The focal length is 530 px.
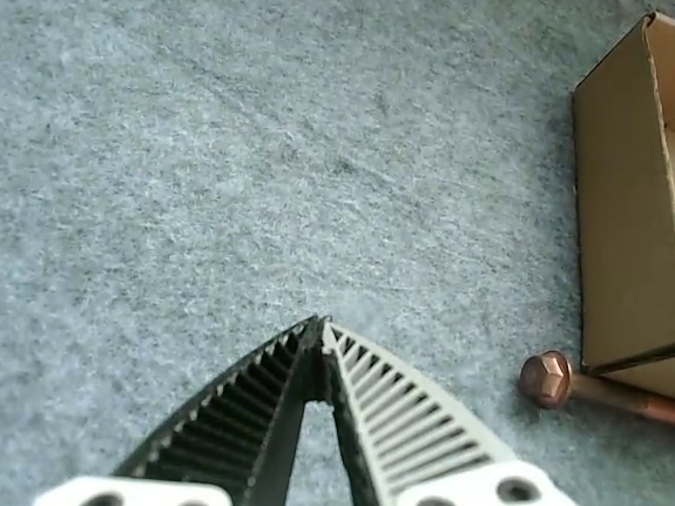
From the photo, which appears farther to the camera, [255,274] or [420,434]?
[255,274]

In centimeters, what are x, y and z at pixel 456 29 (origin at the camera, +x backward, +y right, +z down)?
(-26.5, 5.9, -11.2)

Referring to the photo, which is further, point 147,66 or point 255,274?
point 147,66

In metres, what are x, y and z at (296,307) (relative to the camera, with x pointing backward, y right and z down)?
(-0.181, -0.014, 0.018)

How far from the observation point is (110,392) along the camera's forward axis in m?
0.156

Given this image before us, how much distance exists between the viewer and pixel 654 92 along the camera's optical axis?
0.203 meters

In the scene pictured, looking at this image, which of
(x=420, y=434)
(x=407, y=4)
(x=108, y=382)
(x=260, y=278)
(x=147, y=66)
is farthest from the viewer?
(x=407, y=4)

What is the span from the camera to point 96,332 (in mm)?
162

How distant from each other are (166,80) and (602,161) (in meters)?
0.181

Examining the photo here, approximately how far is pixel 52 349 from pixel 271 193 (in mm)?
87

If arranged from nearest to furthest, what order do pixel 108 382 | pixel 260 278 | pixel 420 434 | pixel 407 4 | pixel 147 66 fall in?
pixel 420 434
pixel 108 382
pixel 260 278
pixel 147 66
pixel 407 4

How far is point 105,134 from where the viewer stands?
19.1cm

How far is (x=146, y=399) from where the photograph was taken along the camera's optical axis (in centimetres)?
15.7

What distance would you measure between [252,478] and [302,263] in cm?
11.0

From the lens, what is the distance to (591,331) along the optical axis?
200 millimetres

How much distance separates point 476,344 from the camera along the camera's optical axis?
192 mm

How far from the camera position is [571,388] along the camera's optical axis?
18.0 cm

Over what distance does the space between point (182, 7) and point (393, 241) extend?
0.437 feet

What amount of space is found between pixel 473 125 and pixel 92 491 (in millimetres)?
212

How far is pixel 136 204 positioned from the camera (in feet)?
0.599

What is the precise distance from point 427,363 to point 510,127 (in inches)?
4.90

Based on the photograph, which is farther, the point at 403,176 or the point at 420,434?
the point at 403,176

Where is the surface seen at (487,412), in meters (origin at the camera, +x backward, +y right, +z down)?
(-0.183, 0.052, 0.055)
